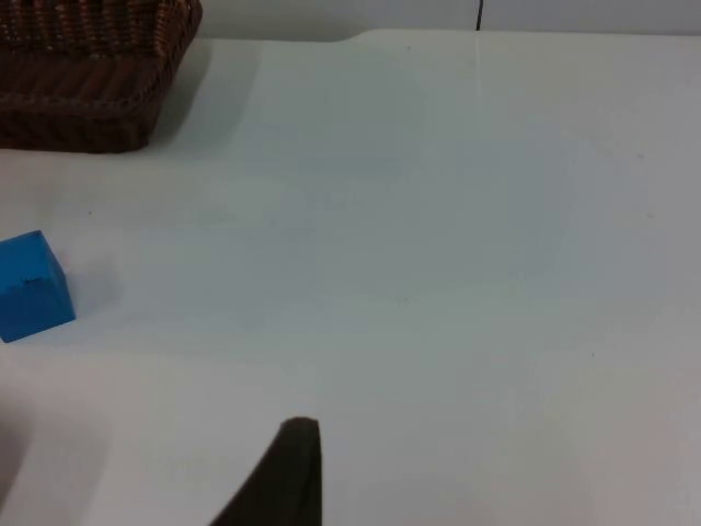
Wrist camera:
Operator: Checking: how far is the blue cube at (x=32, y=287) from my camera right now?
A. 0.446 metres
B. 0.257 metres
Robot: A
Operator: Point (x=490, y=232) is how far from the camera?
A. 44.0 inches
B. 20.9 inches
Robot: B
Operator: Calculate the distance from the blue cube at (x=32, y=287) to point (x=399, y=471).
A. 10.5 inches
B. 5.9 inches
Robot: A
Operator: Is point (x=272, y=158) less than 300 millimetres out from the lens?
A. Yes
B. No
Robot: B
